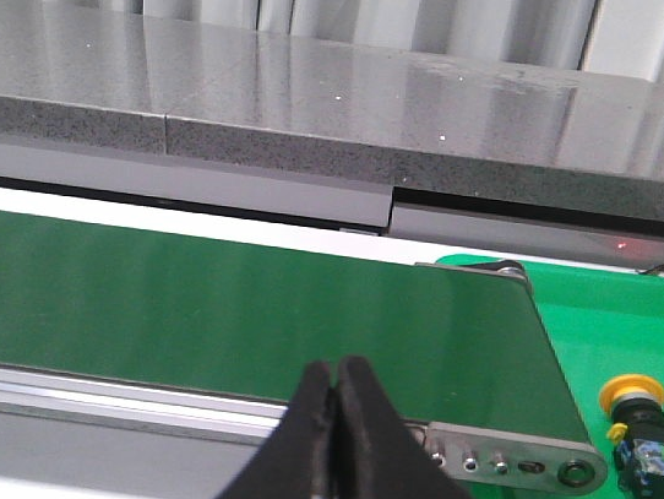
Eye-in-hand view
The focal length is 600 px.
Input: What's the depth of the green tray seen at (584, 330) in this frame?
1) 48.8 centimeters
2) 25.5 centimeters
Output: 1) 48.8 centimeters
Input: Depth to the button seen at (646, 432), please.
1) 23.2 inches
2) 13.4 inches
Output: 2) 13.4 inches
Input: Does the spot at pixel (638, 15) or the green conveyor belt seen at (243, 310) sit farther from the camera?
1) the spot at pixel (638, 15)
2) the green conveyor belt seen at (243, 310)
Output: 1) the spot at pixel (638, 15)
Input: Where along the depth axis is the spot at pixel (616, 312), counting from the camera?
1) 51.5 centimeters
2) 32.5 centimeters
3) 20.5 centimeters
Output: 1) 51.5 centimeters
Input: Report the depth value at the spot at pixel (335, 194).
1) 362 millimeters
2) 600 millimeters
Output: 2) 600 millimeters
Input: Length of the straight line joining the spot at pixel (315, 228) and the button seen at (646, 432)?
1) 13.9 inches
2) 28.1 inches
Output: 1) 13.9 inches
